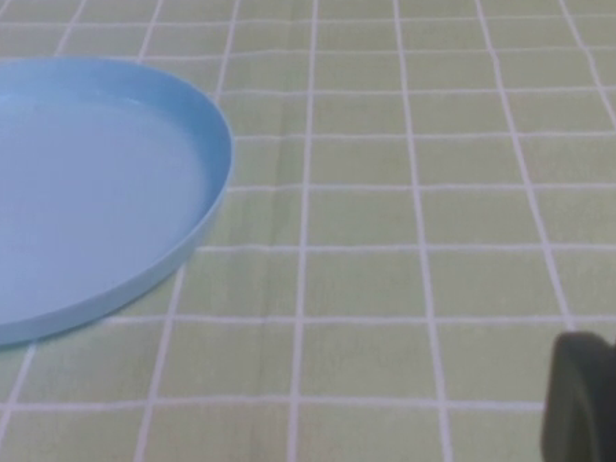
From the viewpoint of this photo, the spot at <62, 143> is 40.8 cm away.
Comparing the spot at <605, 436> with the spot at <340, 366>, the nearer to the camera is the spot at <605, 436>.
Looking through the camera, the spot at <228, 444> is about 27.8 cm away.
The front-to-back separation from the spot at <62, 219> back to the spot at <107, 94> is 7.0 cm.
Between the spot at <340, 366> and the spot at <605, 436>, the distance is 21.9 cm.
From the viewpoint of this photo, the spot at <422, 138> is 41.1 cm away.
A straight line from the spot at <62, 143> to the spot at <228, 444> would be 19.7 cm long.
